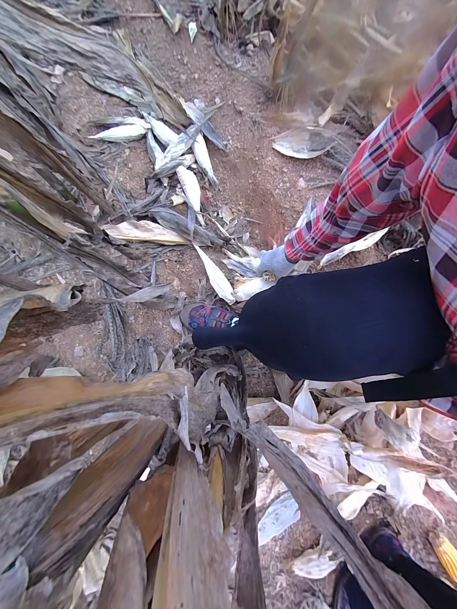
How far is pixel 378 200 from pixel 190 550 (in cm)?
34.8

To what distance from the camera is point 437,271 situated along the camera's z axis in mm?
210

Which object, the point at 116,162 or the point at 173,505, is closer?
the point at 173,505

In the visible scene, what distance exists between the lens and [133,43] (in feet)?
2.78

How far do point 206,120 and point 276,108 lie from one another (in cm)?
24.0

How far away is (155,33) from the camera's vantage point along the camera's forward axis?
2.679 ft

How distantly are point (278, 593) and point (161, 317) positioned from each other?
73.3cm

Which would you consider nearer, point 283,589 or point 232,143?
point 283,589

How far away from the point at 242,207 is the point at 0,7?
24.08 inches

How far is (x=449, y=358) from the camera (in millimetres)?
266

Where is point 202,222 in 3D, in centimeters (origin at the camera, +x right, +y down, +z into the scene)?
(-8.6, -26.9, 73.2)

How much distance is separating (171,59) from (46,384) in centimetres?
118.3

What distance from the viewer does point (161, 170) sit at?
69.4 centimetres

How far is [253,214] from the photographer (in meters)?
0.73

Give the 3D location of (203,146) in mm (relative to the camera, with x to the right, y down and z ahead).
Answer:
(-83, -524, 738)

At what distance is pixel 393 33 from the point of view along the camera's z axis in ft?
2.16

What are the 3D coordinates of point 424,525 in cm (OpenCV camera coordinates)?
(54.1, 60.9, 61.1)

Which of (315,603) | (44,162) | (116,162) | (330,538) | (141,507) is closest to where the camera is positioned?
(141,507)

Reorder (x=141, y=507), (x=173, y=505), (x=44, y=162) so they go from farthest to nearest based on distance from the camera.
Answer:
(x=44, y=162) → (x=141, y=507) → (x=173, y=505)

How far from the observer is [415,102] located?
0.19m

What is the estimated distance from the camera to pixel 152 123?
0.76 metres

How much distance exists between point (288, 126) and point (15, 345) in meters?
1.03

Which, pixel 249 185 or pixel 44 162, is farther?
pixel 249 185
